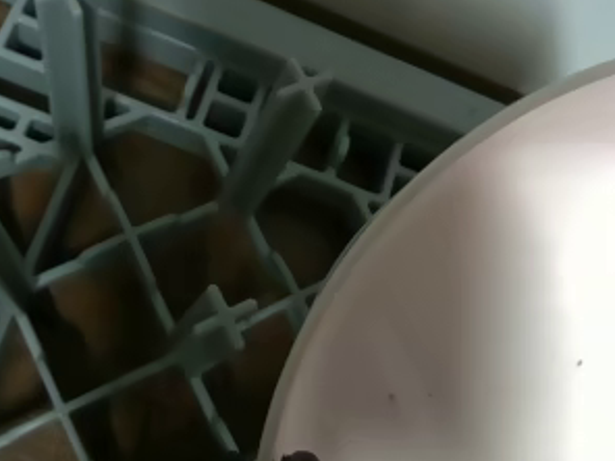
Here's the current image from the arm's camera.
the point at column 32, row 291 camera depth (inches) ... 7.6
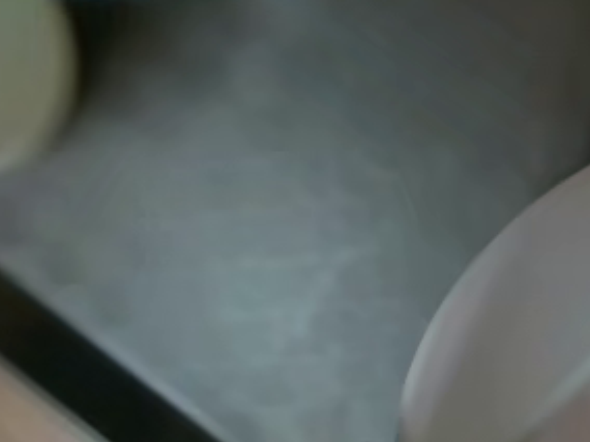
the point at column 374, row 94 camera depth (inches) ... 5.8
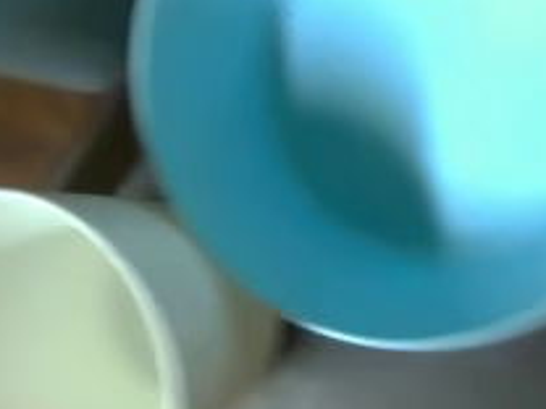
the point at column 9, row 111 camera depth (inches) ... 10.6
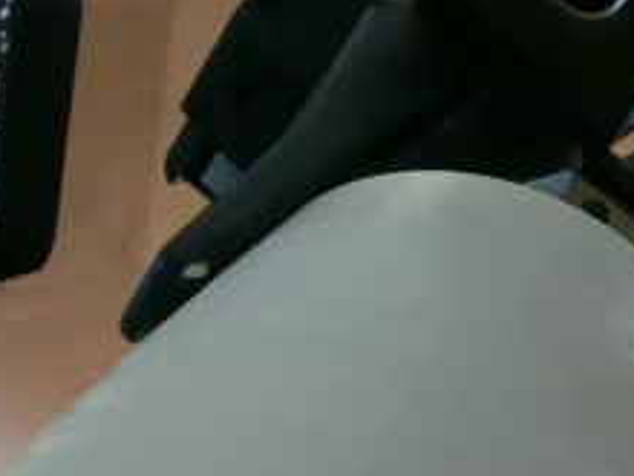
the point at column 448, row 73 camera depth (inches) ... 6.4
